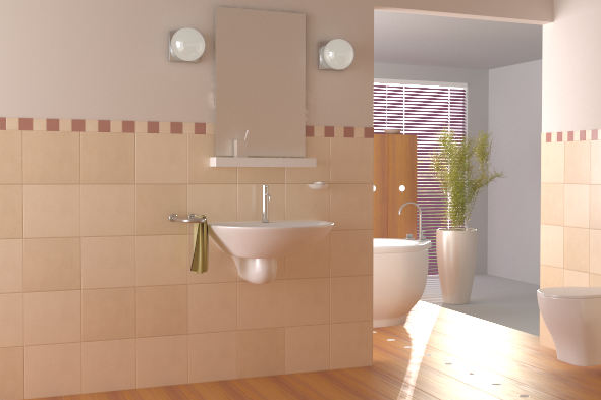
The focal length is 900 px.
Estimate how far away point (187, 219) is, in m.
4.621
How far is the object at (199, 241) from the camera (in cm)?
466.7
